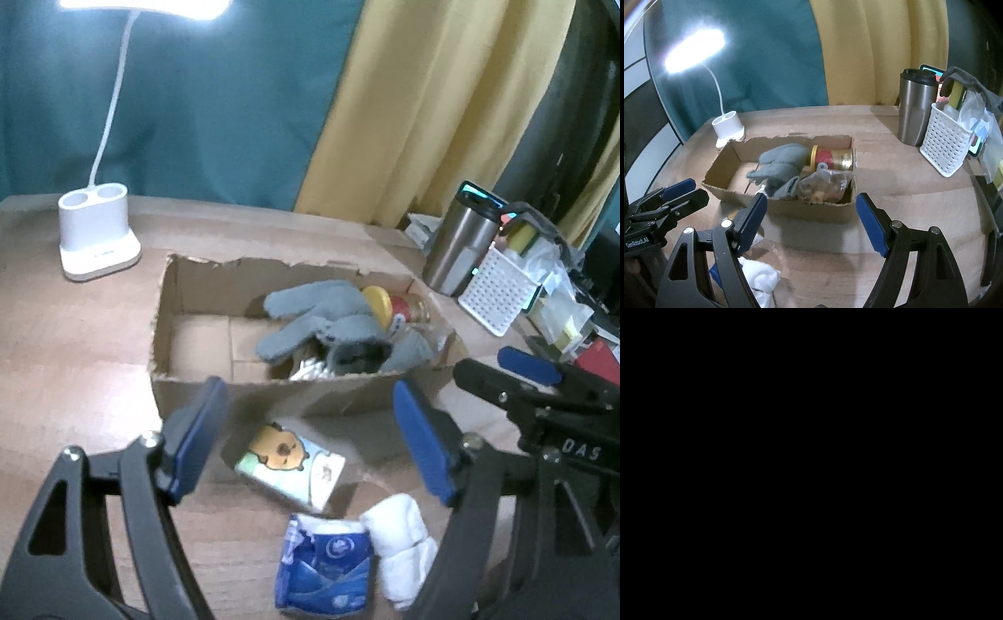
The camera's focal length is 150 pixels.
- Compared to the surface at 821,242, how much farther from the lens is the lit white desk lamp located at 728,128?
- 216 mm
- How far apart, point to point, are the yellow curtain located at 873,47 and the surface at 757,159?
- 426 mm
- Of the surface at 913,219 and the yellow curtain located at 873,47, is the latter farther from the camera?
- yes
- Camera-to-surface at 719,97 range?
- 517 mm
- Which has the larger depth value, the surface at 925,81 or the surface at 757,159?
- the surface at 757,159
